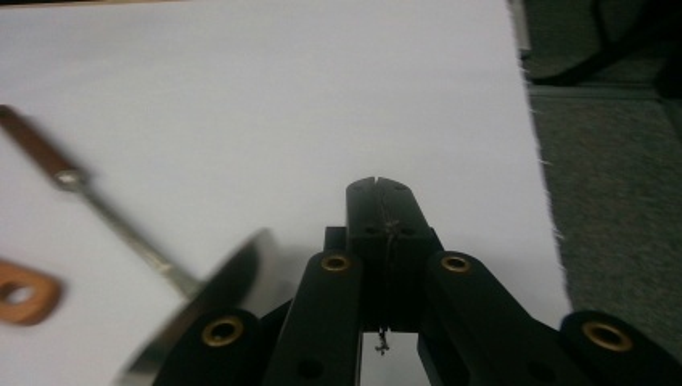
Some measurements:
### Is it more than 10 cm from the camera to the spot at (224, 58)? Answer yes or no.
yes

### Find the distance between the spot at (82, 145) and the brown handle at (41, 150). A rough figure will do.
Around 3 cm.

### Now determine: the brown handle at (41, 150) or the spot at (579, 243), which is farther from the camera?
Farther: the spot at (579, 243)

